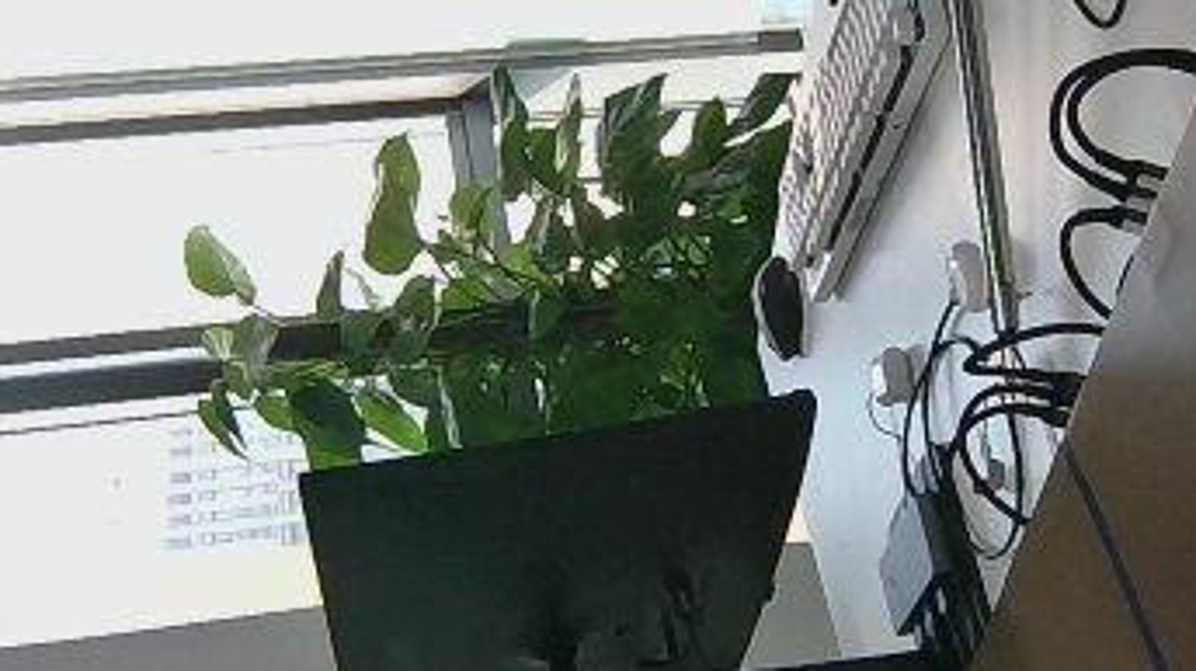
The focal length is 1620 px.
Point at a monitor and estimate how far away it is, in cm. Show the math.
Location: (578, 561)
Endpoints: (329, 622), (778, 547)
Size in the image = √((778 − 329)² + (622 − 547)²) = 455 px
Physical size ≈ 30.7 cm
Depth = focal length × physical size / size in the image = 1620 × 30.7 / 455 = 109.3 cm
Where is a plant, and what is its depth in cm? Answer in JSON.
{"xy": [578, 300], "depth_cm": 307.7}
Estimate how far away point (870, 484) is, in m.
1.406
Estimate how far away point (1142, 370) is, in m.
0.699
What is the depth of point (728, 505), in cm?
107.4
